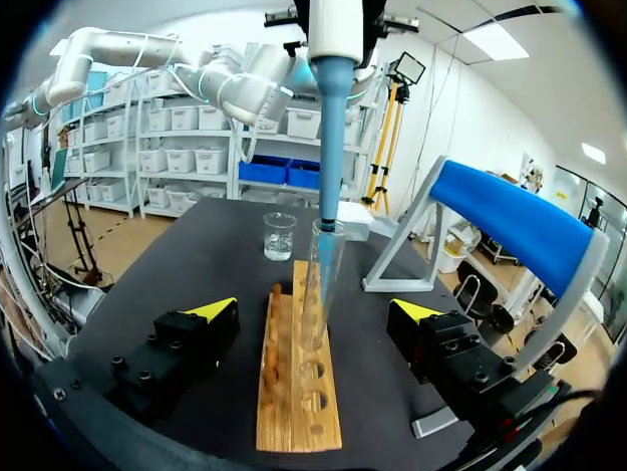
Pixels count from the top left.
more remote of the point at (174, 186) and the tube near (317, 295) - the point at (174, 186)
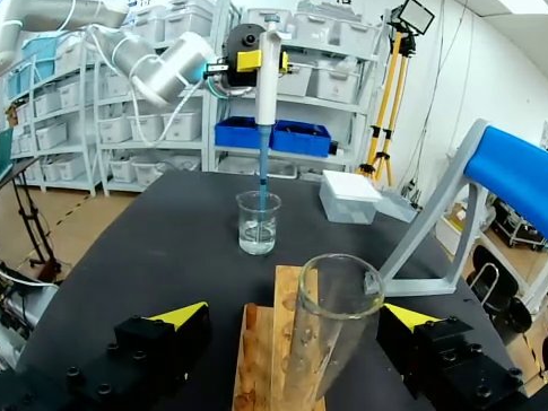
more remote of the point at (234, 210) and the test tube near (321, 342) - the point at (234, 210)
